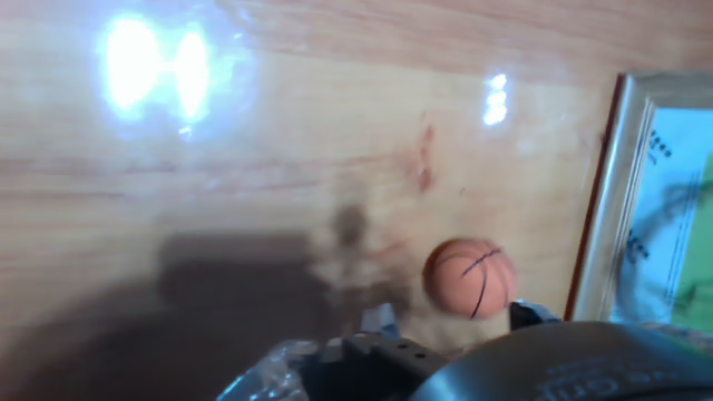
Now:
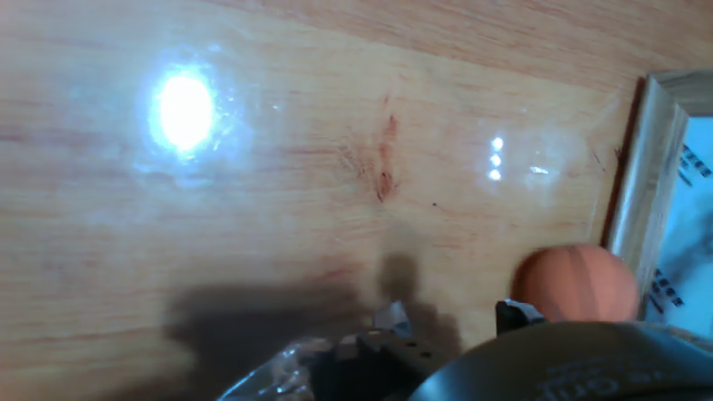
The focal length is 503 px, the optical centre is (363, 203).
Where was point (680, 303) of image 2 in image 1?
[647, 256]
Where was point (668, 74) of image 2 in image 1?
[642, 73]
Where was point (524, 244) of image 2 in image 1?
[529, 214]
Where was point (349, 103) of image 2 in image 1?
[396, 119]
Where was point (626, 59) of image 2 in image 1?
[609, 60]
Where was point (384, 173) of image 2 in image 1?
[425, 170]
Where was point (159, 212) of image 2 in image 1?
[267, 214]
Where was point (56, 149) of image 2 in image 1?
[193, 176]
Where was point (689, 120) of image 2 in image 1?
[656, 111]
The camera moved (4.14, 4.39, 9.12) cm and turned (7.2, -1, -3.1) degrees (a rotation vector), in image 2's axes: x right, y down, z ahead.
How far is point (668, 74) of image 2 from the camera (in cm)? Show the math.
Same point in image 1: (642, 73)
Lens distortion: small
Corrected for the turn = (642, 73) rotated by (-7.2, 1, 3.1) degrees = (652, 153)
Shift in y = 153 - 74 = 79 px
Pixels from centre = 153 - 203 = -50 px
Depth = (focal length * move down - pixels from centre * move ahead) / shift = (503 * 4.39 - (-50) * 9.12) / 79 = (2208.17 - (-456)) / 79 = 2664.17 / 79 = 33.7 cm
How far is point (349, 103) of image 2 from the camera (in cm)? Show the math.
Same point in image 1: (396, 119)
Lens distortion: small
Corrected for the turn = (396, 119) rotated by (-7.2, 1, 3.1) degrees = (407, 185)
Shift in y = 185 - 103 = 82 px
Pixels from centre = 185 - 203 = -18 px
Depth = (focal length * move down - pixels from centre * move ahead) / shift = (503 * 4.39 - (-18) * 9.12) / 82 = (2208.17 - (-164.16)) / 82 = 2372.33 / 82 = 28.9 cm
